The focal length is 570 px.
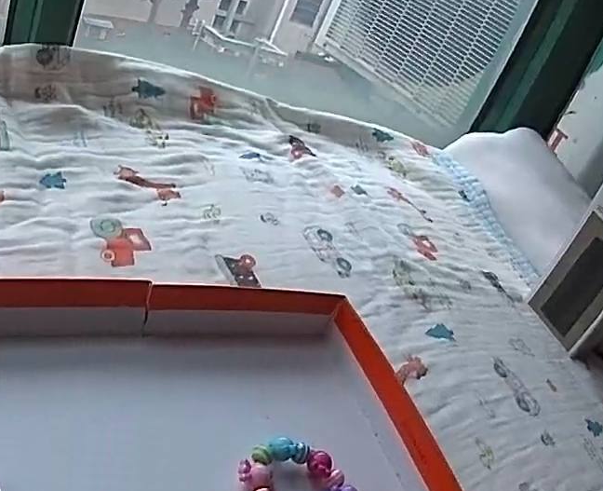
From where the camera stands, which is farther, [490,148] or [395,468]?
[490,148]

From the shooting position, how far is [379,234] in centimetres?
47.1

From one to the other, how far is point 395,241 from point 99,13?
1.020 ft

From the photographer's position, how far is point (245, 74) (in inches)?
22.22

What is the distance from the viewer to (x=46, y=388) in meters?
0.216

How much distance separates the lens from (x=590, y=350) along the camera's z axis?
20.72 inches

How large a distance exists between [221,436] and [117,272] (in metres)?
0.112

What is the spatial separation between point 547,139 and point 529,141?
12.3 centimetres

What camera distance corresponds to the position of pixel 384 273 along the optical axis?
43.3 centimetres

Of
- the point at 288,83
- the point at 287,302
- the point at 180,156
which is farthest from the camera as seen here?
the point at 288,83

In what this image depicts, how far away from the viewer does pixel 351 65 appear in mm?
631

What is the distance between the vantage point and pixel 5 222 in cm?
29.0

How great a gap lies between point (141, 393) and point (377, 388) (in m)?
0.125

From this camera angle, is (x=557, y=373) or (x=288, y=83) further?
(x=288, y=83)

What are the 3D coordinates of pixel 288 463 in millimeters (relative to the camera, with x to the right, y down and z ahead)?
(-4, 96, 244)

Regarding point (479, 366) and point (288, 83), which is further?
point (288, 83)

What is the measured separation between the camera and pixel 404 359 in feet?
1.179

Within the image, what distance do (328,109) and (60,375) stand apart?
49.5 cm

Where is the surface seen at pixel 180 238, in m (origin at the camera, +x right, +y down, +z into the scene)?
(-0.073, -0.004, 0.347)

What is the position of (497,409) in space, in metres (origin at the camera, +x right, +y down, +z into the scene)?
(0.138, 0.102, 0.367)

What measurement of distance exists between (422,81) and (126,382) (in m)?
0.590

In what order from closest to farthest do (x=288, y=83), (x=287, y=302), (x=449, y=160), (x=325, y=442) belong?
(x=325, y=442) < (x=287, y=302) < (x=288, y=83) < (x=449, y=160)

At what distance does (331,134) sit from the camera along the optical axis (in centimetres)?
60.8
